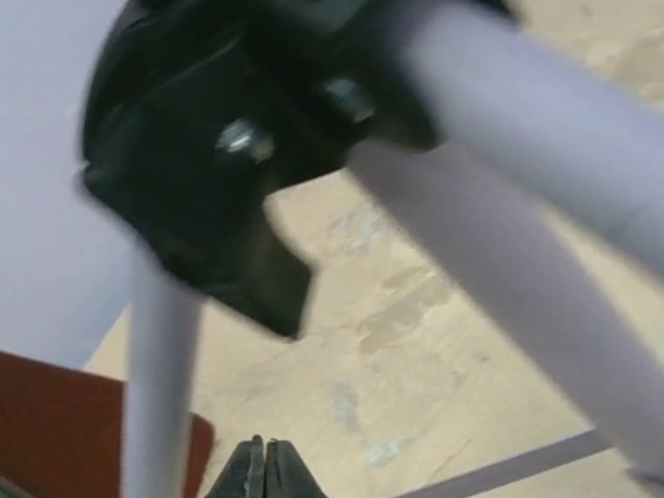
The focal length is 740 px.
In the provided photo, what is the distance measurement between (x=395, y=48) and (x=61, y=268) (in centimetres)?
54.3

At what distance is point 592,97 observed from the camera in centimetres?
7.8

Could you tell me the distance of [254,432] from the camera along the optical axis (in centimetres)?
38.5

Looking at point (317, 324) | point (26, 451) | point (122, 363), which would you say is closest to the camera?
point (26, 451)

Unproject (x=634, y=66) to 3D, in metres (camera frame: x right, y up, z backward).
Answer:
(0.144, 0.087, -0.366)

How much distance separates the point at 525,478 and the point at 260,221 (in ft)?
0.697

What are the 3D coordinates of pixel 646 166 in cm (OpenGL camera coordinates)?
(3.1, 0.8, -7.5)

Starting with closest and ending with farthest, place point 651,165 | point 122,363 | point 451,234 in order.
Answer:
1. point 651,165
2. point 451,234
3. point 122,363

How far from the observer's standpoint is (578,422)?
0.888ft

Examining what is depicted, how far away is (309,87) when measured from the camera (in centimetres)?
8.3

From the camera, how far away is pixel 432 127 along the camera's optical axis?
0.084 meters

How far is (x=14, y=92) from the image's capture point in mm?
537

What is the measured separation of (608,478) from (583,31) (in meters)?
0.254

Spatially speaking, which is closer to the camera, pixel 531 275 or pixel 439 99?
pixel 439 99

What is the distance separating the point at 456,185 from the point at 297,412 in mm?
284

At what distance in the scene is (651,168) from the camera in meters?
0.075

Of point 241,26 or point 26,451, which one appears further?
point 26,451

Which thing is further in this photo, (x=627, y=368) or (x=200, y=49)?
(x=627, y=368)

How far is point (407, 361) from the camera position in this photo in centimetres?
34.5

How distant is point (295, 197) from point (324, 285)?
10.5cm

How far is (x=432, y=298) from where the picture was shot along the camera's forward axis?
0.359 metres

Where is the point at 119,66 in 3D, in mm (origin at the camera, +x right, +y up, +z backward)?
(-26, 22, -88)

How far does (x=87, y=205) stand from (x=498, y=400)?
0.397 meters
